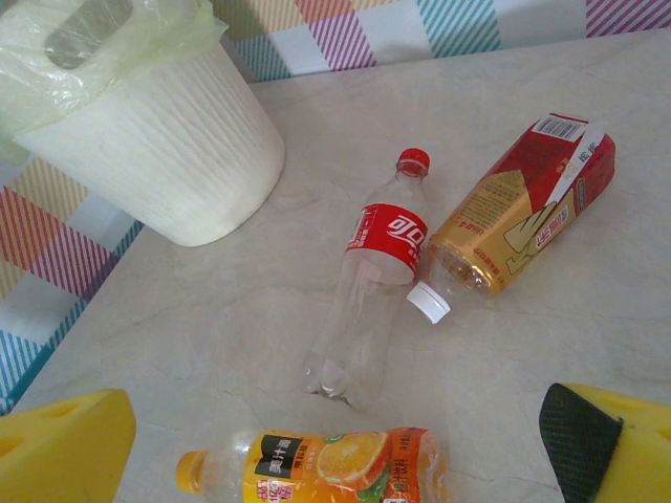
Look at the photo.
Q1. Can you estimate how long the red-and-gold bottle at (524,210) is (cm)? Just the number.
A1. 17.9

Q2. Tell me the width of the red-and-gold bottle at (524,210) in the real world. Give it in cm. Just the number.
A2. 6.7

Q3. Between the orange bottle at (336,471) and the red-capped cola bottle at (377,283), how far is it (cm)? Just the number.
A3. 13.7

